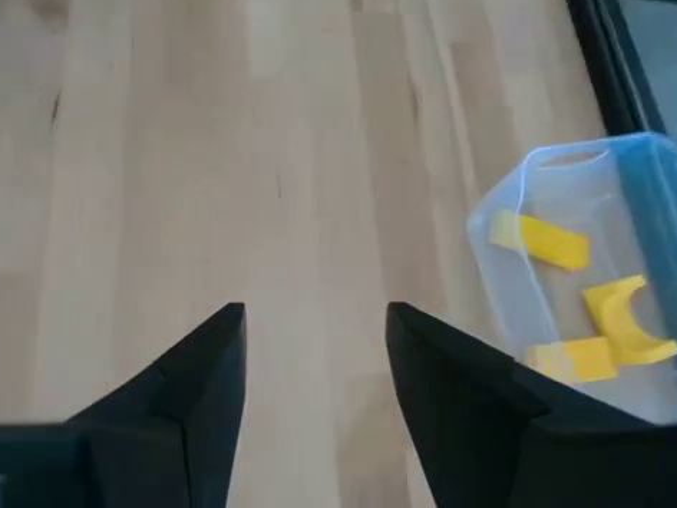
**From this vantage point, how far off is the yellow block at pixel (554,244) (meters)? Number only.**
0.36

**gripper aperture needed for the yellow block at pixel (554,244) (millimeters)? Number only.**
29

